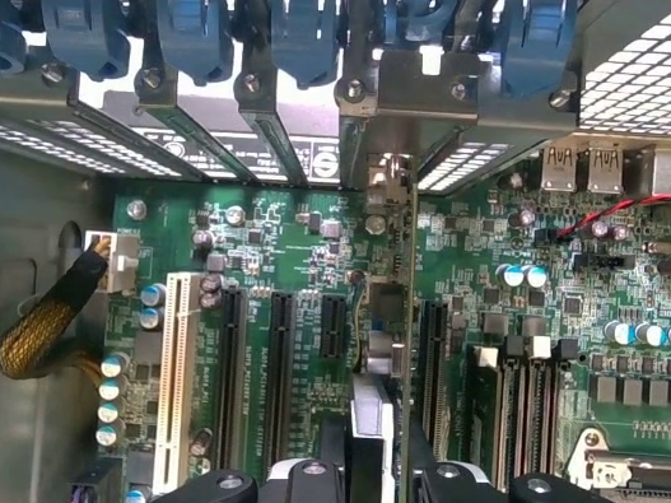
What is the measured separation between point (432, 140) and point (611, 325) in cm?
13.6

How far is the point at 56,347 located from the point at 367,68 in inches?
5.77

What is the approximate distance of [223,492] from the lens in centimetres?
9.8

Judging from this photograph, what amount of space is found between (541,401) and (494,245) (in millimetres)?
66

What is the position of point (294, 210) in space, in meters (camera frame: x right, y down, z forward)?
(-0.017, -0.017, 0.209)

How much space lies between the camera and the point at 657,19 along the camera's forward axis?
93mm

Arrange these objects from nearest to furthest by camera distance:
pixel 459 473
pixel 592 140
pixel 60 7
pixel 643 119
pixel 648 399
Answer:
1. pixel 60 7
2. pixel 459 473
3. pixel 643 119
4. pixel 592 140
5. pixel 648 399

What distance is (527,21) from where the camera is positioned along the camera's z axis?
0.274ft

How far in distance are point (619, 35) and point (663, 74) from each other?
2.9cm

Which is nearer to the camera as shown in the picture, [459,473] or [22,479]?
[459,473]

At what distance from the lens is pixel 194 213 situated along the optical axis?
0.209m

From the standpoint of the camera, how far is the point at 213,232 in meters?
0.209

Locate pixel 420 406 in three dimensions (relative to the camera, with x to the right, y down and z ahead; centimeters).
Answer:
(3.4, 6.3, 20.4)

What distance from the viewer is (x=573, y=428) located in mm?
206

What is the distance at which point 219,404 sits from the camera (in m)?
0.205

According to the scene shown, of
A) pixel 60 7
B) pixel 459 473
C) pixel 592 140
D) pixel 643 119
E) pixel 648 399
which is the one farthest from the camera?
pixel 648 399

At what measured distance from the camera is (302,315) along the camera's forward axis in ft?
0.682

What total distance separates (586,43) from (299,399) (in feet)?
0.533

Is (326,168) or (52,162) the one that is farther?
(326,168)

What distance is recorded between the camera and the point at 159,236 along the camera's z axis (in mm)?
209

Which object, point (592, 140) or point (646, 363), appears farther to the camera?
point (646, 363)

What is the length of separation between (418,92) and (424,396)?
0.455 ft

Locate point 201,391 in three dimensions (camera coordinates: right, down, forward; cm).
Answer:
(-5.5, 5.8, 20.7)
